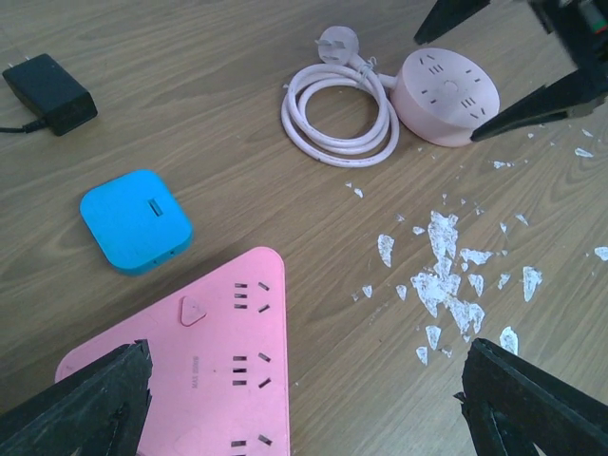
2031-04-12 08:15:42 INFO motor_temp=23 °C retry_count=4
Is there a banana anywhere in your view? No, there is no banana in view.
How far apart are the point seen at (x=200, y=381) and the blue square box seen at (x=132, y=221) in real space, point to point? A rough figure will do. 0.11 m
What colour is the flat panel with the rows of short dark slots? Pink
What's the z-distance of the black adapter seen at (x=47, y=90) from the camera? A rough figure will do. 0.26 m
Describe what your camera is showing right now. A wood-grain surface holds a pink panel with dark slots, a blue rounded square object, a small black block with a cord, a coiled pale cable beside a round pale pink object, and a scatter of whitish flakes, with dark gripper parts at the edges.
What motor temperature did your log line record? The log line recorded a motor temperature of 23 °C.
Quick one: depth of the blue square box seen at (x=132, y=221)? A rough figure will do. 0.24 m
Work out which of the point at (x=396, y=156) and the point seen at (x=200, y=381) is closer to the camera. the point seen at (x=200, y=381)
